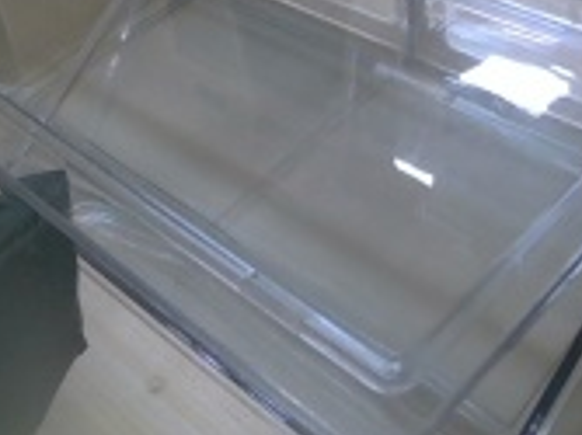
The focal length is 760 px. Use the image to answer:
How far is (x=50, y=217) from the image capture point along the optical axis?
0.089 m

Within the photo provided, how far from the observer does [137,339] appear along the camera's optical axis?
0.237 metres

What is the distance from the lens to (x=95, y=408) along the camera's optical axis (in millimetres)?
224

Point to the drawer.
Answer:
[266, 154]

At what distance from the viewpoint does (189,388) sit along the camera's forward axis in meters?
0.224

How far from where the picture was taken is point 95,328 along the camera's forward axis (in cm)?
24.3

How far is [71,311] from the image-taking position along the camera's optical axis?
0.311 ft

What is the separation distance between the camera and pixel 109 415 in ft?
0.729

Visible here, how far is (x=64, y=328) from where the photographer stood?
3.69 inches

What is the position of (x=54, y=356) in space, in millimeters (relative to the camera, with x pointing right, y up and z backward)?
(-28, -16, -92)
